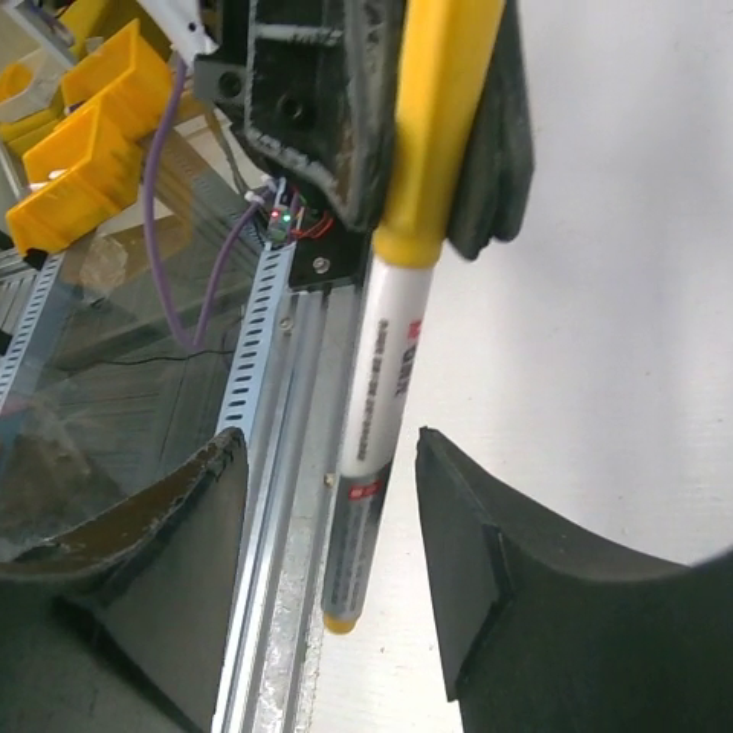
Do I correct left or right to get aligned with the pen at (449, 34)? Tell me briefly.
Confirmed: right.
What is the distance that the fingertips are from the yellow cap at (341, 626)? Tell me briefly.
1.7 inches in a straight line.
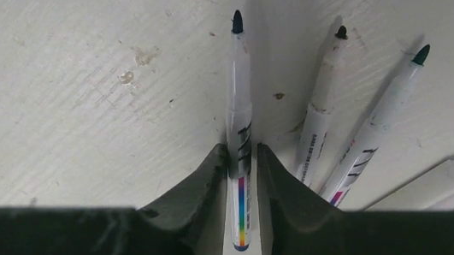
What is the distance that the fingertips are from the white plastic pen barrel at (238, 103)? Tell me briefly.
1.2 inches in a straight line.
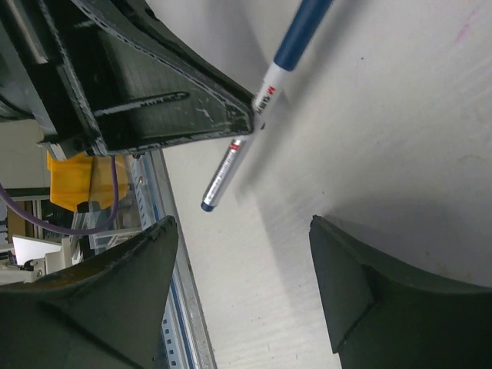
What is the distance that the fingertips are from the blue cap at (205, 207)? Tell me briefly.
1.7 inches in a straight line.
